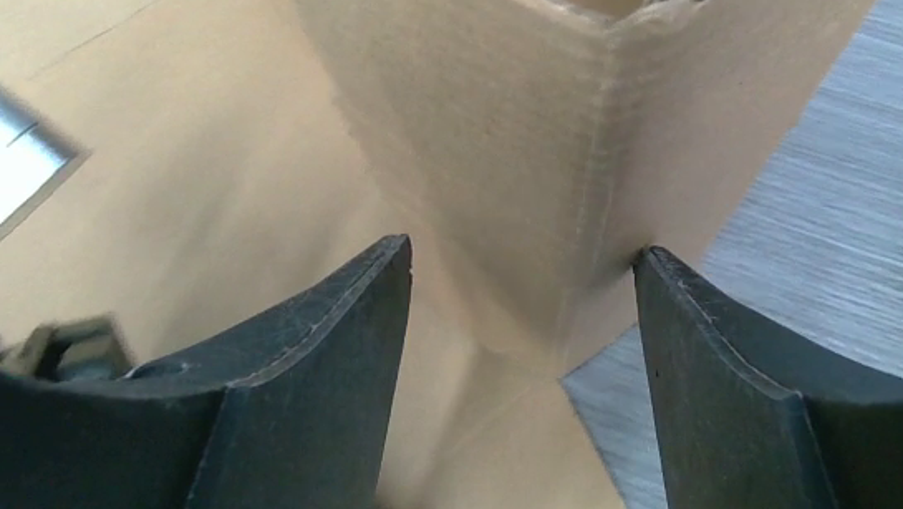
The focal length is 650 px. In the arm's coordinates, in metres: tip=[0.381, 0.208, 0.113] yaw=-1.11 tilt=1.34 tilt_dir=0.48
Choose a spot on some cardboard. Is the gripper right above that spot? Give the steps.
Cardboard: pixel (219, 193)
Going straight down, the gripper lands at: (520, 258)
Gap right in the image ~ -0.135 m
Gap up in the image ~ 0.064 m
Image right, in the arm's axes = (cos(yaw), sin(yaw)) = (cos(-1.11), sin(-1.11)) = (0.445, -0.896)
Image up, in the arm's axes = (-sin(yaw), cos(yaw)) = (0.896, 0.445)
Move = gap right * image right + gap up * image up = -0.135 * (0.445, -0.896) + 0.064 * (0.896, 0.445) = (-0.003, 0.149) m
New position = tip + move = (0.381, 0.208) + (-0.003, 0.149) = (0.378, 0.357) m
Distance to move = sqrt((-0.003)**2 + 0.149**2) = 0.149 m
Lined up (within 0.02 m)? 0.149 >= 0.02, so no
